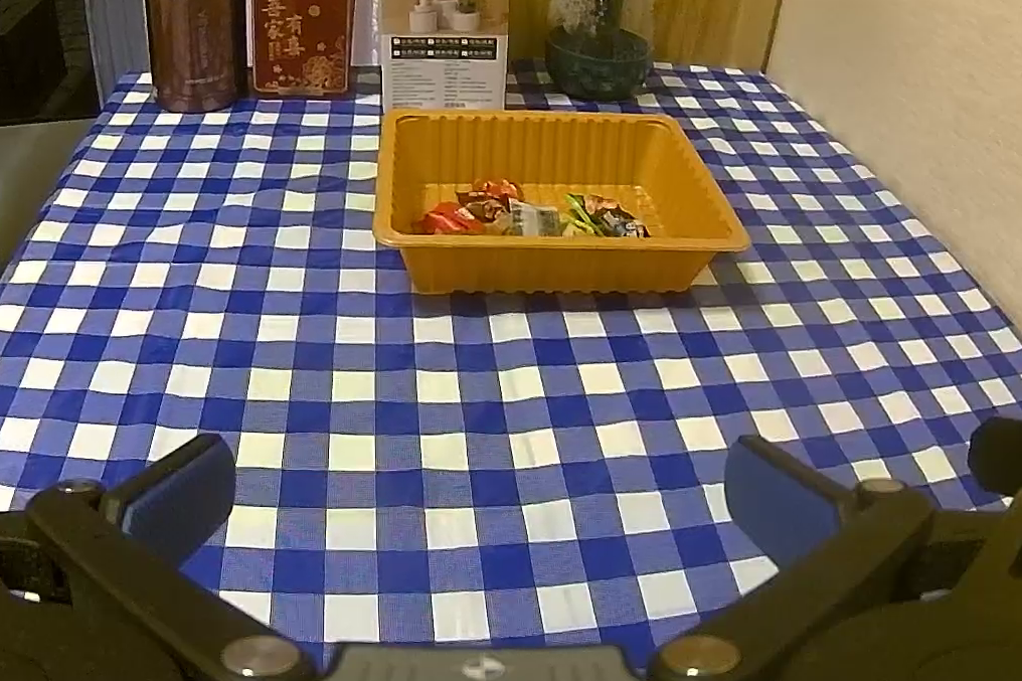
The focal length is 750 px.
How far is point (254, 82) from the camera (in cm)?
80.4
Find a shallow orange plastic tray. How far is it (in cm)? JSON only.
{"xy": [643, 164], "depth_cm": 70.6}
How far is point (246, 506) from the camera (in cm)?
39.7
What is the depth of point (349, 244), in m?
0.61
